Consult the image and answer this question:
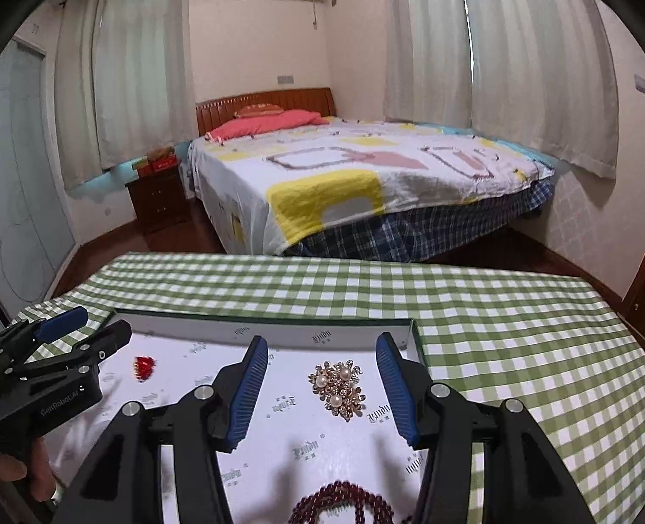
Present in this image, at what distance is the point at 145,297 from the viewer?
33.0 cm

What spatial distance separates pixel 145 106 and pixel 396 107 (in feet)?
6.67

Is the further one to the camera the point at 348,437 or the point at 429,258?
the point at 429,258

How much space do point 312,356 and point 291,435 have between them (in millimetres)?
76

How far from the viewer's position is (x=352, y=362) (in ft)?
0.68

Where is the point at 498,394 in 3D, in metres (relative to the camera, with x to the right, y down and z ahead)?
(0.147, 0.108, 0.161)

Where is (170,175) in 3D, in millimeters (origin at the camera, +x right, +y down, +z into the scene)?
(-1164, -680, 1699)

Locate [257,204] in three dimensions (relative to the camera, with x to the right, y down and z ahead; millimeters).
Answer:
(-106, -96, 416)

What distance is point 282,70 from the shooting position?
6.799 ft

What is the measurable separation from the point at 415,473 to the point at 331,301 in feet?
0.69

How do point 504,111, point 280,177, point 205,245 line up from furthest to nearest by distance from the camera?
point 205,245 → point 504,111 → point 280,177

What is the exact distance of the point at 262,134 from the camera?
5.336ft

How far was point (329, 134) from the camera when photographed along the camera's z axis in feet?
3.83

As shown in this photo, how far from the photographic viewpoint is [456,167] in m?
0.68

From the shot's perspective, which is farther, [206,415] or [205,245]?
[205,245]

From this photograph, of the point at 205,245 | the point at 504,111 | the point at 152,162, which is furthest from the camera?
the point at 152,162

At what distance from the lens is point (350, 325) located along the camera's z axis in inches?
8.27

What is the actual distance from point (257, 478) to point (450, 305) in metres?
0.26

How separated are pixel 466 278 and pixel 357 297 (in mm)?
156

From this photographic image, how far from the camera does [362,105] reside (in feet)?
6.87

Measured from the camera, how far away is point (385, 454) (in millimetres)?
138

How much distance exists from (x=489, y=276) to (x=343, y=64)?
2637 mm
